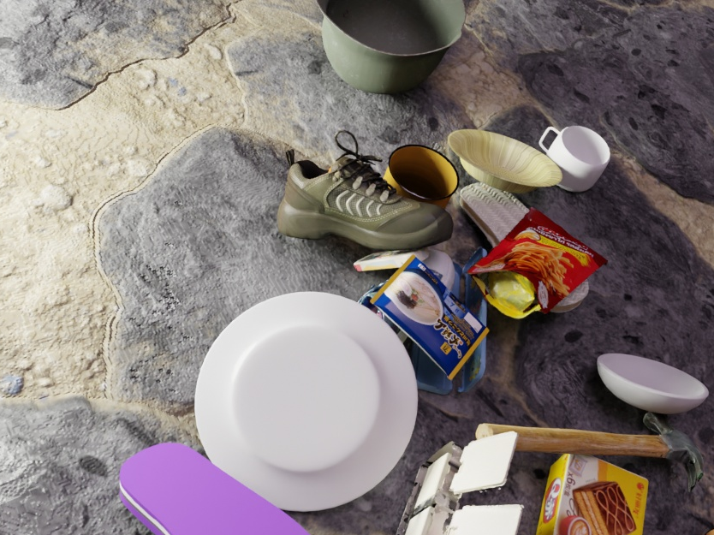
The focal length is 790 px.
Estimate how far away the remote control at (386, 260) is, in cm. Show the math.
Opposite edges: (353, 263), (428, 256)
Real span parallel to the image plane ≈ 9.7 cm
Span in the image = √((428 − 353)² + (263 − 256)²) = 75 px
Depth = focal length × real span / span in the image = 790 × 9.7 / 75 = 102.2 cm
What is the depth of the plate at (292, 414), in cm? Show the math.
Opposite edges: (194, 400), (418, 400)
Real span parallel to the image plane ≈ 24.6 cm
Span in the image = 418 − 194 = 224 px
Depth = focal length × real span / span in the image = 790 × 24.6 / 224 = 86.8 cm
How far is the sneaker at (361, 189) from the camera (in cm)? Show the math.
Opposite edges: (280, 201), (452, 226)
Real span parallel to the image plane ≈ 22.0 cm
Span in the image = √((452 − 280)² + (226 − 201)²) = 174 px
Depth = focal length × real span / span in the image = 790 × 22.0 / 174 = 99.9 cm
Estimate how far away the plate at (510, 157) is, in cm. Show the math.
Opposite edges: (446, 140), (559, 181)
Real span parallel to the image plane ≈ 18.7 cm
Span in the image = √((559 − 446)² + (181 − 140)²) = 120 px
Depth = focal length × real span / span in the image = 790 × 18.7 / 120 = 123.1 cm
